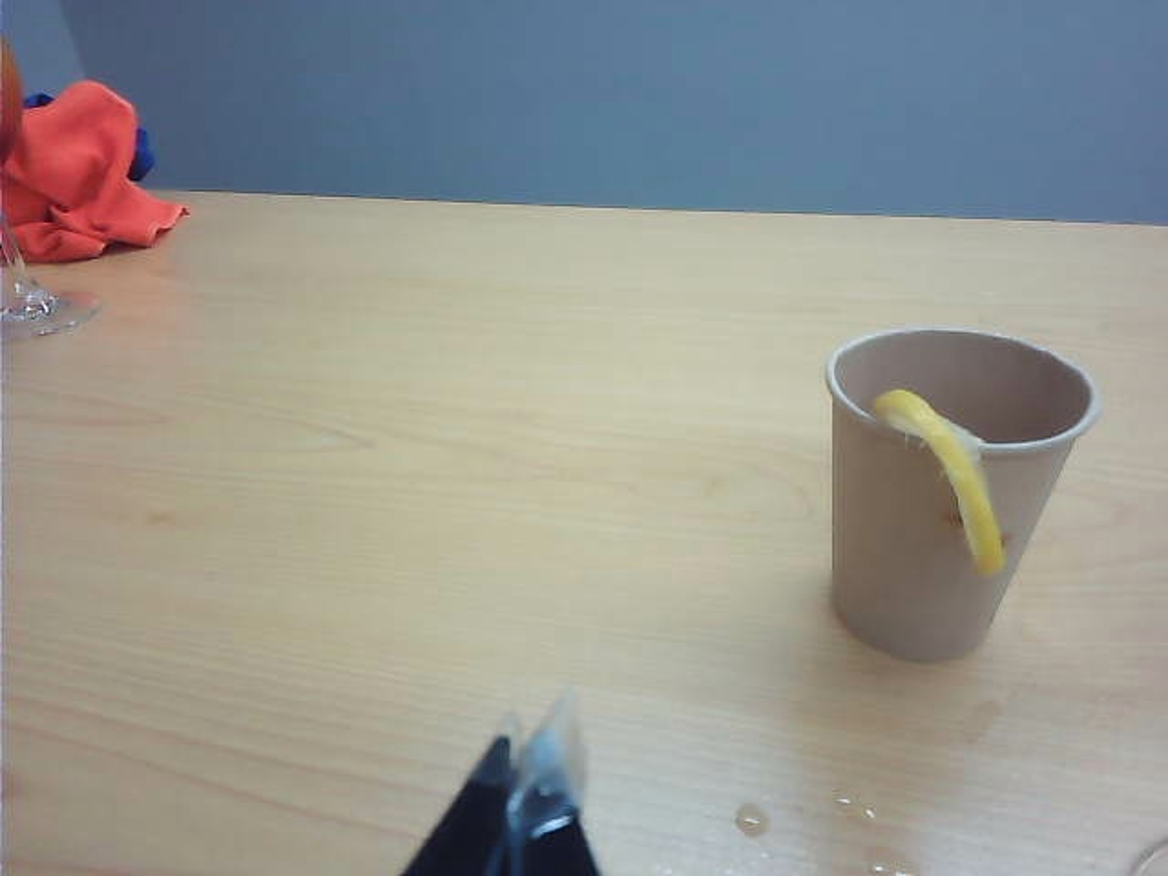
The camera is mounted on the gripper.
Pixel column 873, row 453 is 8.4 cm above the table.
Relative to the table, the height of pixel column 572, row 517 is 0.0 cm.
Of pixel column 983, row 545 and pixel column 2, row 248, pixel column 983, row 545 is higher.
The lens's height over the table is 21.9 cm.
